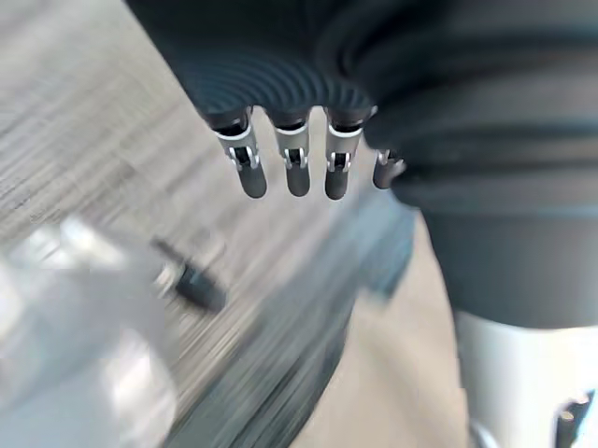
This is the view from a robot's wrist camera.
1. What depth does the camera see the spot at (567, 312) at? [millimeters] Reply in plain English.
Close to 69 millimeters.
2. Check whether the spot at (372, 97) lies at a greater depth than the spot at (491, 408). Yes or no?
No
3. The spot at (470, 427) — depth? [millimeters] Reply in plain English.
108 millimeters, roughly.
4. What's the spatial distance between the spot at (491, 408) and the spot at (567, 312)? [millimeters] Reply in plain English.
roughly 48 millimeters
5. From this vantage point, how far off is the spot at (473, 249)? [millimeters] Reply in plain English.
I'd say 71 millimeters.
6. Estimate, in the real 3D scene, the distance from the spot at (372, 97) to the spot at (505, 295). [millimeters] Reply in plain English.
Straight line: 60 millimeters.
